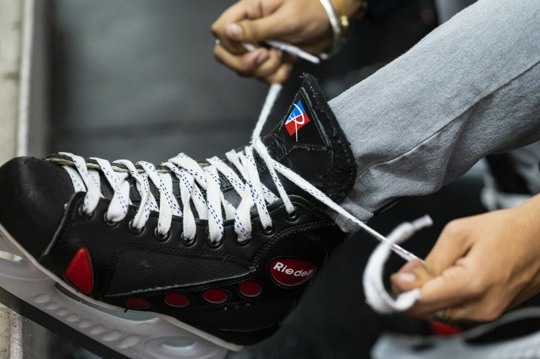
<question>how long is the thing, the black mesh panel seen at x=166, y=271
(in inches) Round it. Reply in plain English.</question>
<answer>The actual length of the black mesh panel seen at x=166, y=271 is close to 4 inches.</answer>
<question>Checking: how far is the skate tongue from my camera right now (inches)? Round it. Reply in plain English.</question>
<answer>Looking through the camera, the skate tongue is about 25 inches away.</answer>
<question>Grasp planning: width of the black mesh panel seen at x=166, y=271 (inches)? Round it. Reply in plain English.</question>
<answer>The black mesh panel seen at x=166, y=271 is approximately 1 inch in width.</answer>
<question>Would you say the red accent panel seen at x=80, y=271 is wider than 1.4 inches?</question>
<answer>No.</answer>
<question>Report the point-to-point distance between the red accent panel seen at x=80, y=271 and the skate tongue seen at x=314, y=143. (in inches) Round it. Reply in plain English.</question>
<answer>Going straight from the red accent panel seen at x=80, y=271 to the skate tongue seen at x=314, y=143 covers 8 inches.</answer>
